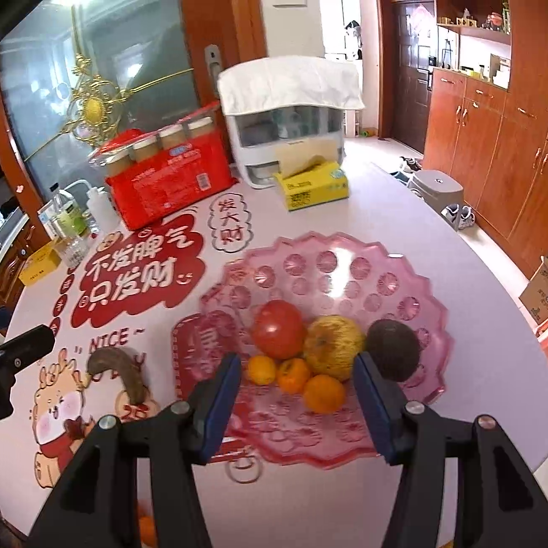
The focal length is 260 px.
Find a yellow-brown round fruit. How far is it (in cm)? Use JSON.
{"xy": [334, 339], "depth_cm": 25.2}
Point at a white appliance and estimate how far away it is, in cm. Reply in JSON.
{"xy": [275, 101], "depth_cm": 39.1}
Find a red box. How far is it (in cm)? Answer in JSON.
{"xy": [184, 174], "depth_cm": 49.9}
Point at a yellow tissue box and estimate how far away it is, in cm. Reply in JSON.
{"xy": [322, 183], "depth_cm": 46.9}
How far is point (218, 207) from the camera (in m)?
0.538
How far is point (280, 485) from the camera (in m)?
0.212
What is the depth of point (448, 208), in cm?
133.5
